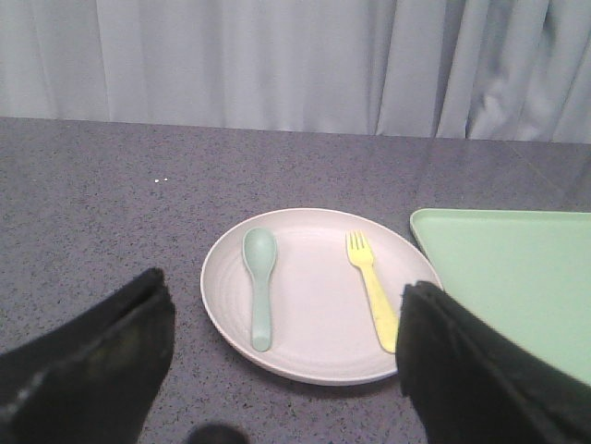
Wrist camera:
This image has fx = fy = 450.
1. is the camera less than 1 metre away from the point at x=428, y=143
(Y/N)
Y
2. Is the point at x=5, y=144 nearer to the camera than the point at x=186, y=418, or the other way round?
The point at x=186, y=418
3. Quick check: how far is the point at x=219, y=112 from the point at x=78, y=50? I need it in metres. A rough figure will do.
Approx. 0.22 metres
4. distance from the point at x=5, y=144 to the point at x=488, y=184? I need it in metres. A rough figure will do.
Approx. 0.69 metres
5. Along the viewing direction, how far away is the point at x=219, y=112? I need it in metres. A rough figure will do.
Approx. 0.74 metres
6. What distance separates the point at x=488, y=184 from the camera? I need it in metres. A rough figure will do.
Approx. 0.66 metres
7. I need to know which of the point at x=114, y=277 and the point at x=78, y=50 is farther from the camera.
The point at x=78, y=50
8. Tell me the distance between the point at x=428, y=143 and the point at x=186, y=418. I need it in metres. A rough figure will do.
Approx. 0.59 metres
